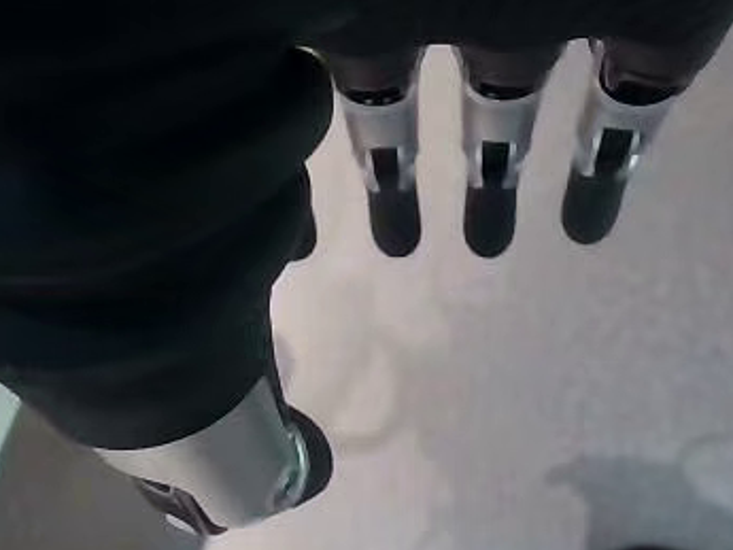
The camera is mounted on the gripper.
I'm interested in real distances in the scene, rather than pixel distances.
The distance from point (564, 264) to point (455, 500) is 215 mm.
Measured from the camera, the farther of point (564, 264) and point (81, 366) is point (564, 264).
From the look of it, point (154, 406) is 88 mm from the camera.
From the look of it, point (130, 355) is 75 mm from the camera.
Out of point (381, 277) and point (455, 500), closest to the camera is point (455, 500).
